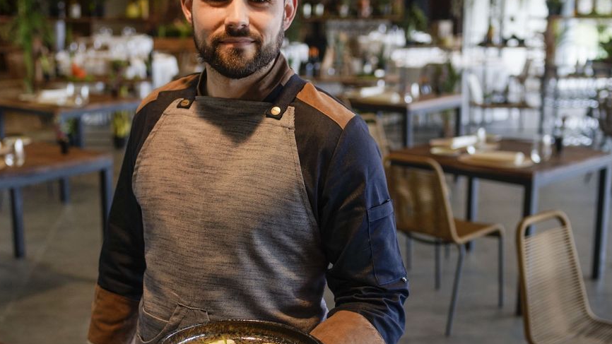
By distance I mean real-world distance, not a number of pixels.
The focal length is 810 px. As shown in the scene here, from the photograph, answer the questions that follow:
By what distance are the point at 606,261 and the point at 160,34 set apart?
4.91m

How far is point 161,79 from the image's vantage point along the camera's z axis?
9205mm

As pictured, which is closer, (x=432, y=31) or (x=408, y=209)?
(x=408, y=209)

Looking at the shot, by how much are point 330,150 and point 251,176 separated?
0.48ft

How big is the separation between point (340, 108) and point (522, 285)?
1.51m

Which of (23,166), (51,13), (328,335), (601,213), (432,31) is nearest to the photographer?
(328,335)

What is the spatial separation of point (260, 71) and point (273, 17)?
117mm

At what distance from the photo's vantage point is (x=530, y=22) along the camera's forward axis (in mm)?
13342

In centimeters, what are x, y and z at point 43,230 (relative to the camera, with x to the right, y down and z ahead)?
(-184, 41, 560)

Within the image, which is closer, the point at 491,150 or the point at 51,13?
the point at 491,150

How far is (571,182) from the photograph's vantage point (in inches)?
294

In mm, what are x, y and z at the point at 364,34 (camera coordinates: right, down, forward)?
(855, -2031, 12036)

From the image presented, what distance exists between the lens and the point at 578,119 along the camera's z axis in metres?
11.0

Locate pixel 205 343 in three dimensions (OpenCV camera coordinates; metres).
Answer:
(-0.17, 0.29, 1.38)

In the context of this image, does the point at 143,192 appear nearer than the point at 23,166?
Yes

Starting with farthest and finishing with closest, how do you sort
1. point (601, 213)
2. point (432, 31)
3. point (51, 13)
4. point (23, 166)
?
point (432, 31)
point (51, 13)
point (601, 213)
point (23, 166)

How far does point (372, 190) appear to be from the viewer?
1.44 m

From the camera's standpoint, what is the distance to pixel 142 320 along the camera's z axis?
1598mm

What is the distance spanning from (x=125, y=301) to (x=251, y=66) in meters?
0.60

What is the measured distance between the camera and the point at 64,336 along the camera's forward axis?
3828 mm

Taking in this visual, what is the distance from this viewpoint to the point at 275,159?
1.44m

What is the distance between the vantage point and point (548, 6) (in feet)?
30.0

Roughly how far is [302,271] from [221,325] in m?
0.19
